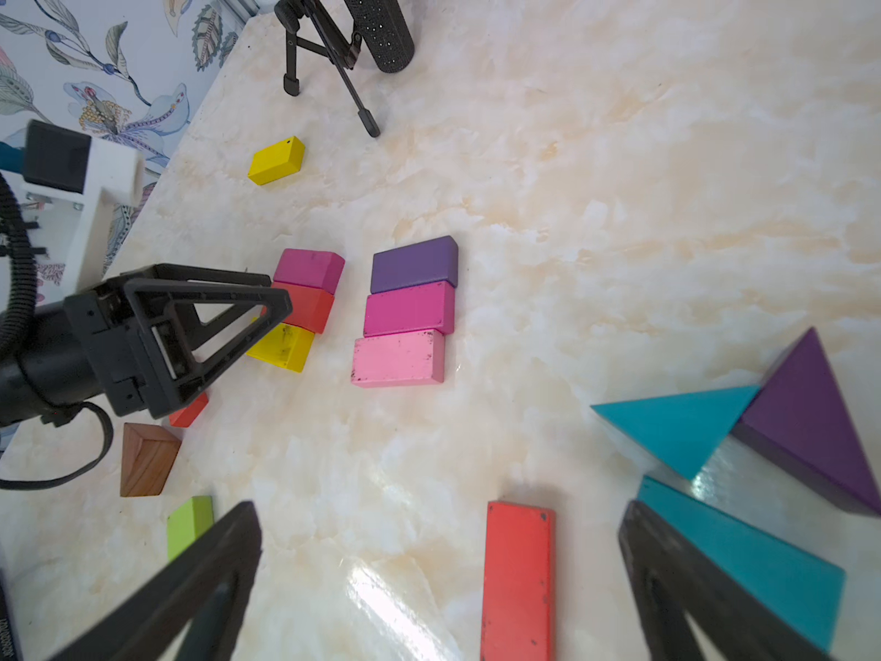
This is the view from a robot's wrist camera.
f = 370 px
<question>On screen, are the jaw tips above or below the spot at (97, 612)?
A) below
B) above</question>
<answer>B</answer>
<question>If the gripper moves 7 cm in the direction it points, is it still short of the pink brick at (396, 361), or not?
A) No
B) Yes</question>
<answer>B</answer>
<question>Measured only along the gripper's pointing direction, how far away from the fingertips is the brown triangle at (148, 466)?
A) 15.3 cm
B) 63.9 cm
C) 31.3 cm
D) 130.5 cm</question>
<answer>A</answer>
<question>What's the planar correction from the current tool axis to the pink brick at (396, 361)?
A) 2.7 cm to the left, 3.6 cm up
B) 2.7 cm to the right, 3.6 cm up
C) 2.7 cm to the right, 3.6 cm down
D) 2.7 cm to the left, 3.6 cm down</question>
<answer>D</answer>
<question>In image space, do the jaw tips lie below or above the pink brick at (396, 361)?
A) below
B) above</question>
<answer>A</answer>
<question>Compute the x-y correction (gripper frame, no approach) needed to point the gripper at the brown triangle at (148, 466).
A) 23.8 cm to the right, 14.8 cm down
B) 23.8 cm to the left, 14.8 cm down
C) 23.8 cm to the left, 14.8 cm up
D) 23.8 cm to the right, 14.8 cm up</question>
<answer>B</answer>
